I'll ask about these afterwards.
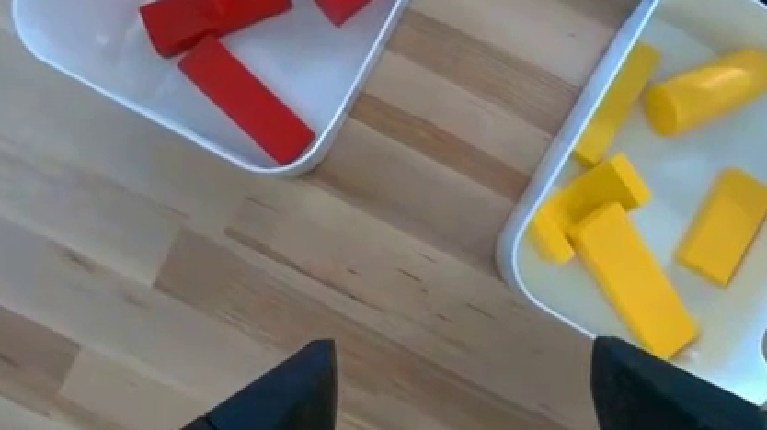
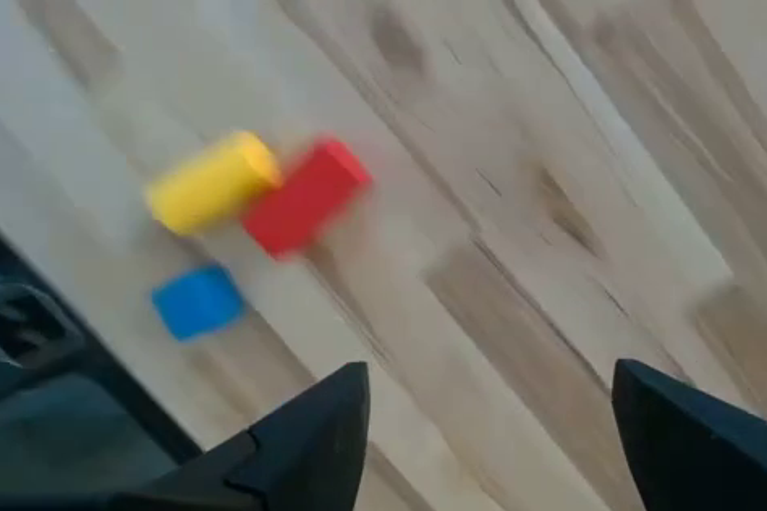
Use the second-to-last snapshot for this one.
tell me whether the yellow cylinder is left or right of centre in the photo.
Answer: right
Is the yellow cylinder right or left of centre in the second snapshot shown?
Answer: left
